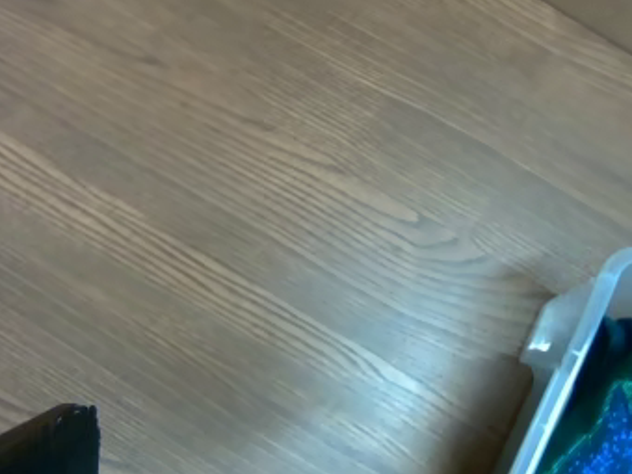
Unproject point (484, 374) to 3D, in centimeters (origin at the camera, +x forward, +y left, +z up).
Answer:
(49.6, -14.2, -11.6)

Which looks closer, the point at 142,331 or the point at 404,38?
the point at 142,331

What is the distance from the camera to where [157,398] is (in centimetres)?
48.3

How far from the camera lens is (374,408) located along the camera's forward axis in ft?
1.600

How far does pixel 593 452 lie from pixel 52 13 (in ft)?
1.786

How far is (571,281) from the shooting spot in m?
0.515

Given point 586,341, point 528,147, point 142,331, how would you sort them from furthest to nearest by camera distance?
1. point 528,147
2. point 142,331
3. point 586,341

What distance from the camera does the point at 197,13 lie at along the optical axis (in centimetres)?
54.7

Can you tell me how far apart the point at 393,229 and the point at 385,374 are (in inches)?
4.79

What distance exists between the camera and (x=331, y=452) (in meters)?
0.480

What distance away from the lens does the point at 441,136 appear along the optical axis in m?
0.535

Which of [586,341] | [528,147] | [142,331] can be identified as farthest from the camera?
[528,147]

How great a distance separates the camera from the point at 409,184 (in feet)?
1.722

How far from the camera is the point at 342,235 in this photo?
0.514 m

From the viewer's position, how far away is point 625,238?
1.725 feet

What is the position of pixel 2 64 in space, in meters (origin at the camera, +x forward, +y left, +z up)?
(0.530, 0.258, 0.144)

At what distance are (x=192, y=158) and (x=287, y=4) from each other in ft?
0.551

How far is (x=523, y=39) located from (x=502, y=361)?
11.98 inches

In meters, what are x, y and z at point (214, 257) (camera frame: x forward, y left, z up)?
(0.506, 0.081, -0.016)

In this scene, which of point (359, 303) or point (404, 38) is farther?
point (404, 38)

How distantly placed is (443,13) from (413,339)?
30.5 cm

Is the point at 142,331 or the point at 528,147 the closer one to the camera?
the point at 142,331

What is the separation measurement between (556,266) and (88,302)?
392 mm
